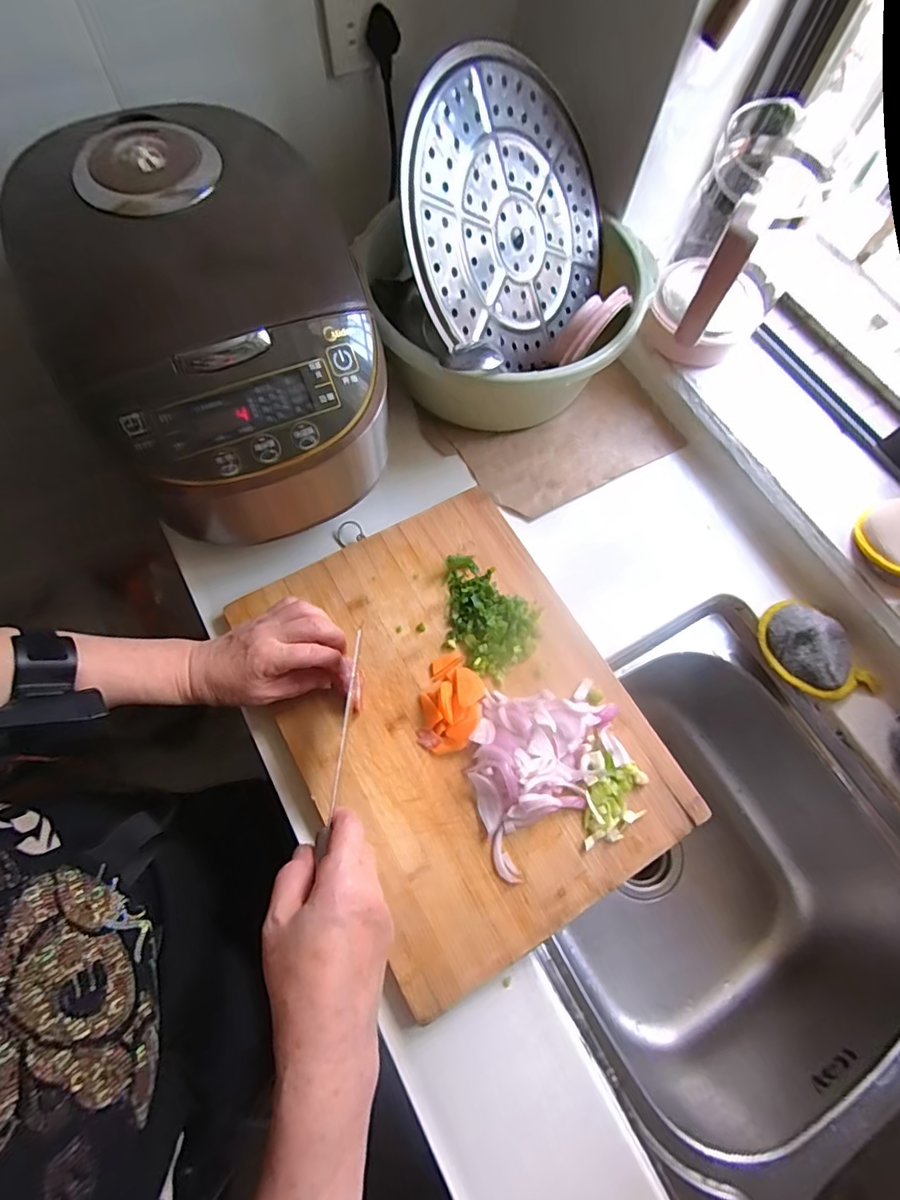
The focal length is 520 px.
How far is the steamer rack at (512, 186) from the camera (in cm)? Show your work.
Opposite edges: (465, 44), (531, 370)
Physical span: about 32.6 cm
Span in pixels = sqrt((531 - 465)^2 + (370 - 44)^2) = 333 px
Depth = focal length * physical span / span in pixels = 520 * 32.6 / 333 = 50.9 cm
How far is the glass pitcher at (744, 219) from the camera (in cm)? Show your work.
Opposite edges: (800, 105), (689, 366)
Physical span: about 28.5 cm
Span in pixels = sqrt((800 - 689)^2 + (366 - 105)^2) = 284 px
Depth = focal length * physical span / span in pixels = 520 * 28.5 / 284 = 52.2 cm
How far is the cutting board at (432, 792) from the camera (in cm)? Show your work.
Opposite edges: (372, 534), (568, 925)
Physical span: about 40.3 cm
Span in pixels = sqrt((568 - 372)^2 + (925 - 534)^2) = 437 px
Depth = focal length * physical span / span in pixels = 520 * 40.3 / 437 = 48.0 cm
